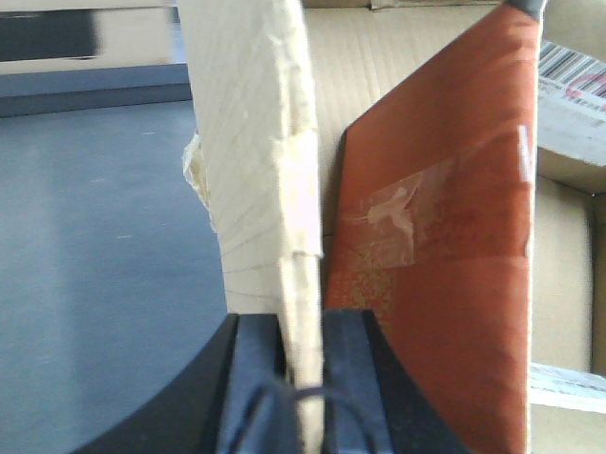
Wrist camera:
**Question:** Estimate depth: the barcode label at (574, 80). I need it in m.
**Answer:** 0.227 m

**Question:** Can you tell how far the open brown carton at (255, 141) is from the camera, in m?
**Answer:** 0.101 m

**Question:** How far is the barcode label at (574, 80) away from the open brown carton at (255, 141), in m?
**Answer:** 0.194 m

